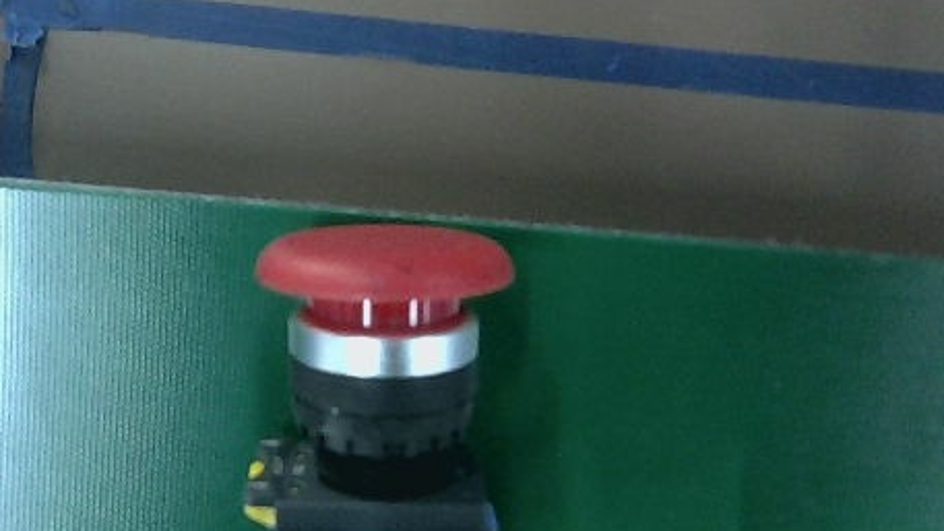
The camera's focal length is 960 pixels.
the red button span - 43 millimetres.
the red button depth from viewpoint - 149 millimetres.
